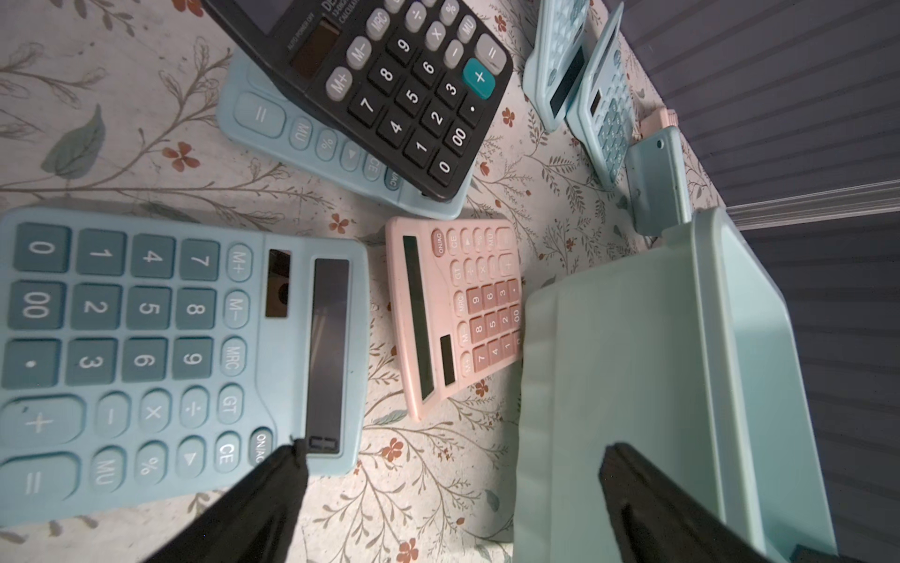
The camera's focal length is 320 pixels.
Measuring each object's horizontal distance from the right edge of the image, which is closer, the pink calculator at column 452, row 312 or the blue calculator at column 146, row 341?
Answer:
the pink calculator
If this image is rotated 90 degrees counterclockwise, would the blue calculator at column 146, row 341 end up above or below the gripper?
Answer:
below
If the gripper ignored the item closer to the image's bottom edge, which of the blue calculator at column 146, row 341 or the black calculator at column 388, row 82 would it pick?
Answer:
the black calculator
